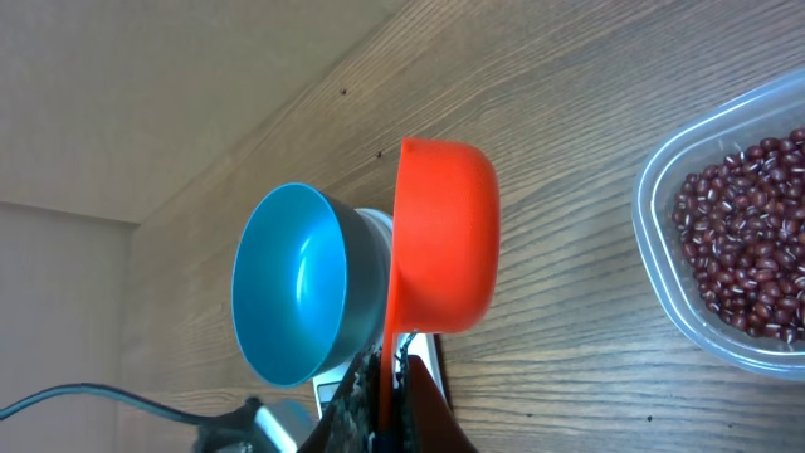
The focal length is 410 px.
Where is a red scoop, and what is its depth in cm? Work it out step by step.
Pixel: (448, 239)
Edges: (391, 283), (492, 292)
Apparent size = sqrt((492 - 391)^2 + (292 - 283)^2) = 101 px
True size ≈ 2.3 cm
Distance = focal length * true size / apparent size = 410 * 2.3 / 101 = 9.3 cm
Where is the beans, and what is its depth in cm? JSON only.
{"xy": [749, 239], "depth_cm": 19.3}
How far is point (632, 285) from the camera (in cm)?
26.0
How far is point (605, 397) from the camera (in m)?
0.260
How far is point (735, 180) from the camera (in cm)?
20.1
